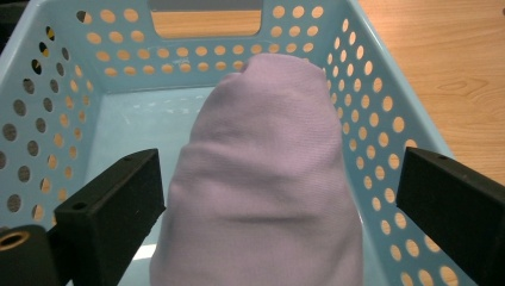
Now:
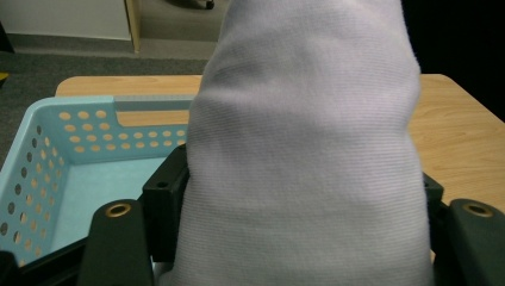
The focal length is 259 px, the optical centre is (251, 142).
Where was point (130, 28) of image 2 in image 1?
out of view
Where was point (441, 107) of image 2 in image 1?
out of view
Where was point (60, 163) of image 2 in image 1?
[87, 88]
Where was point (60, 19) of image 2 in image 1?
out of view
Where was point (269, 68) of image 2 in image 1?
moved
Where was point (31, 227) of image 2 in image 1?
[50, 163]
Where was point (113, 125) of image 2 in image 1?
[149, 35]
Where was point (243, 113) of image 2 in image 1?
moved
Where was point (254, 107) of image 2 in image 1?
moved
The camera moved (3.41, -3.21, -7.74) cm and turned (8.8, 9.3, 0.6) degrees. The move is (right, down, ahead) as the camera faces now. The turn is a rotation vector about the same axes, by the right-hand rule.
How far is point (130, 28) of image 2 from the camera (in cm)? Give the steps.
Match in image 1: out of view, so can't triangulate
Depth by eye ~ 128.8 cm
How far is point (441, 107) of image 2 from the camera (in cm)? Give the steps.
Match in image 1: out of view, so can't triangulate
Depth by eye ~ 52.2 cm
